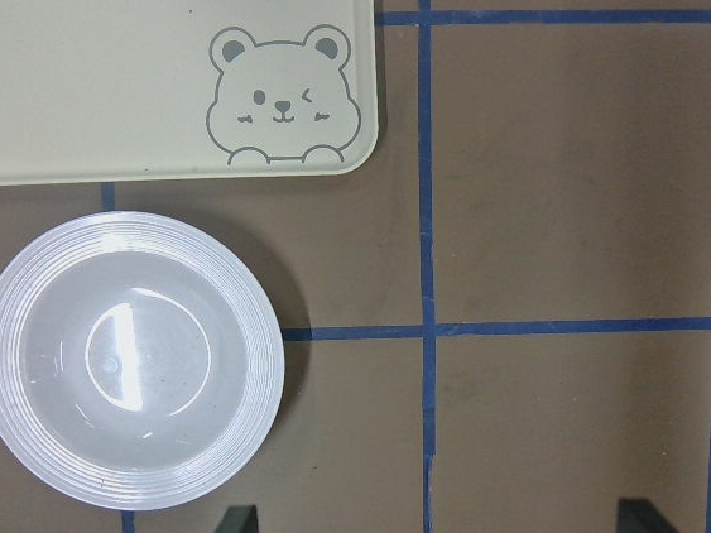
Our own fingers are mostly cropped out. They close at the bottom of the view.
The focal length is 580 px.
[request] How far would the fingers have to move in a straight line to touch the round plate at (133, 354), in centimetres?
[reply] 36.2
